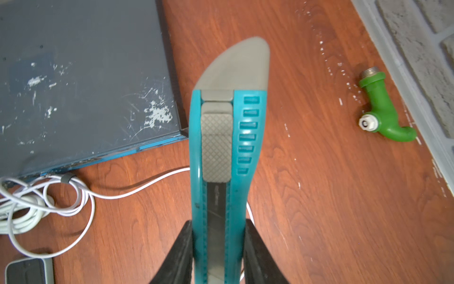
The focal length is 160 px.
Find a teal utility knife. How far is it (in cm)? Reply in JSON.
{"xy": [227, 113], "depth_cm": 6.8}
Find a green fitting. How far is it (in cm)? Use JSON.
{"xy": [379, 120], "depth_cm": 21.6}
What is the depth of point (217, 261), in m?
0.083
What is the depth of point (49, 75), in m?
0.254
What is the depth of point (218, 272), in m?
0.084
